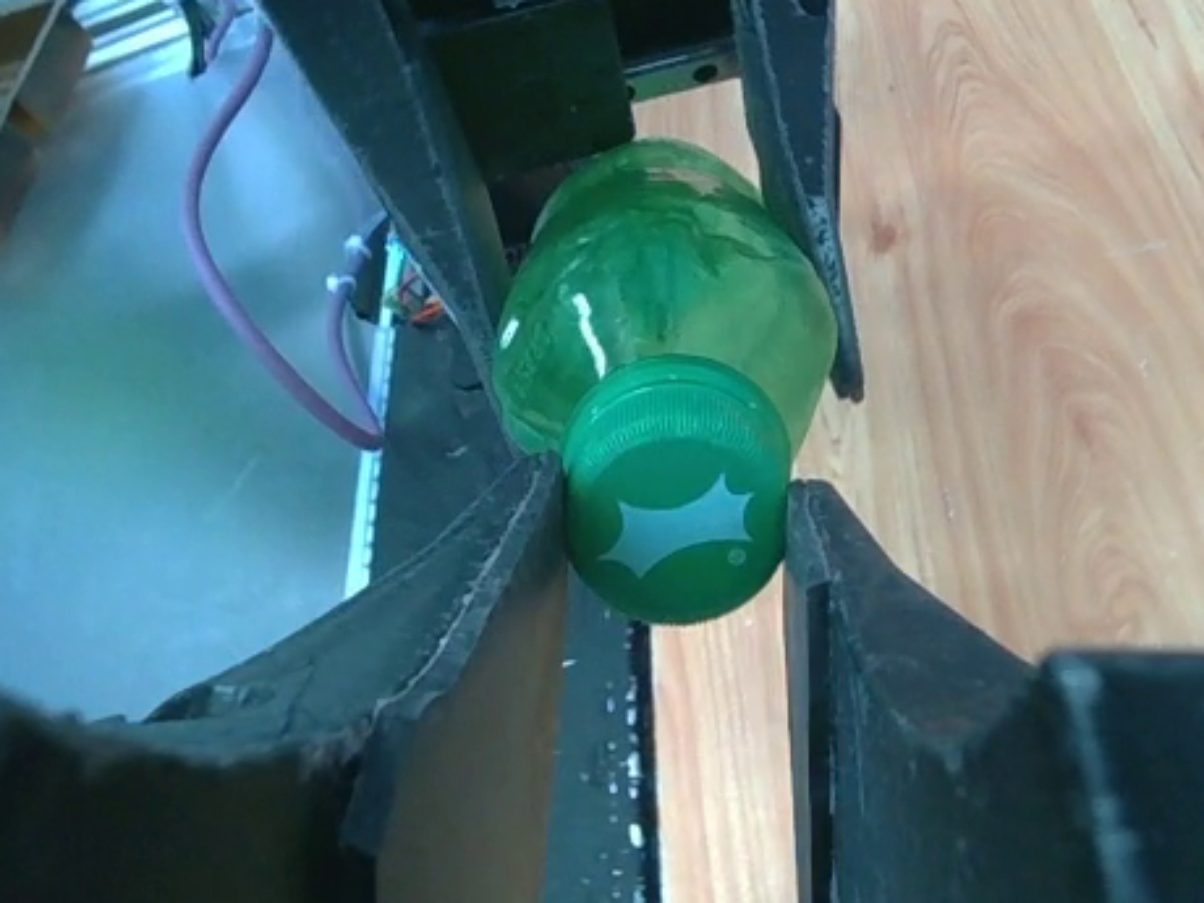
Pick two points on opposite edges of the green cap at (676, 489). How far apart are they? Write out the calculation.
True size ≈ 2.7 cm
Edge pixels: (569, 489), (786, 489)
Size in pixels = 786 - 569 = 217 px
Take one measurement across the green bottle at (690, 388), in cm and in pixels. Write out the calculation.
True size ≈ 5.4 cm
Edge pixels: (499, 340), (809, 418)
Size in pixels = √((809 - 499)² + (418 - 340)²) = 320 px
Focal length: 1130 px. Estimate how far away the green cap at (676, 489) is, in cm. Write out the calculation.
Distance = focal length · true size / size in pixels = 1130 · 2.7 / 217 = 14.1 cm
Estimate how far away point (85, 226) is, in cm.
70.3
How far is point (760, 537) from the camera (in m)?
0.137
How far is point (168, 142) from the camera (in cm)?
72.5
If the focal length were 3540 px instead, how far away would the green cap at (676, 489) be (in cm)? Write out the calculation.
Distance = focal length · true size / size in pixels = 3540 · 2.7 / 217 = 44.0 cm
